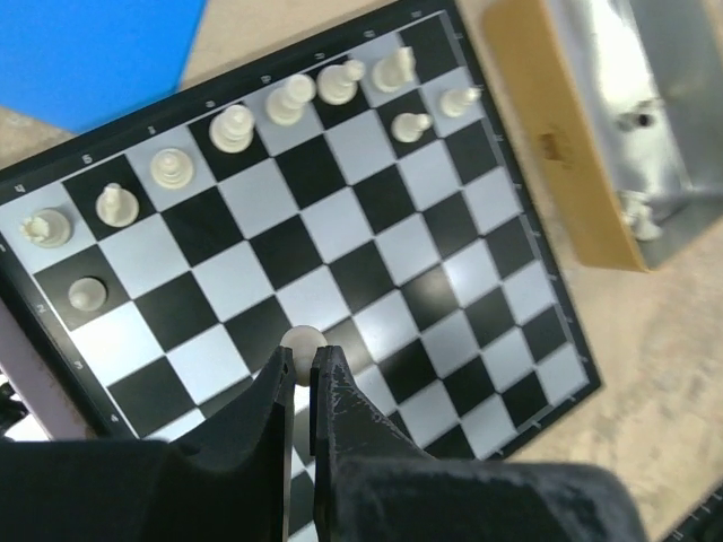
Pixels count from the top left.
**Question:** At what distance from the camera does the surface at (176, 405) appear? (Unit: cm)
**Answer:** approx. 24 centimetres

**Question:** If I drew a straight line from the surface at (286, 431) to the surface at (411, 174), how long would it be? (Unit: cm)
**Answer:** approx. 22 centimetres

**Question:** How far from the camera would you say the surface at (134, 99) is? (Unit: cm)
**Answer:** approx. 24 centimetres

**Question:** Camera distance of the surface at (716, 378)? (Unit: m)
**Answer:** approx. 0.41 metres

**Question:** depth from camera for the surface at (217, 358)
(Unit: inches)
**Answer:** approx. 10 inches

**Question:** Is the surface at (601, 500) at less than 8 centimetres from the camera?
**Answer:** yes

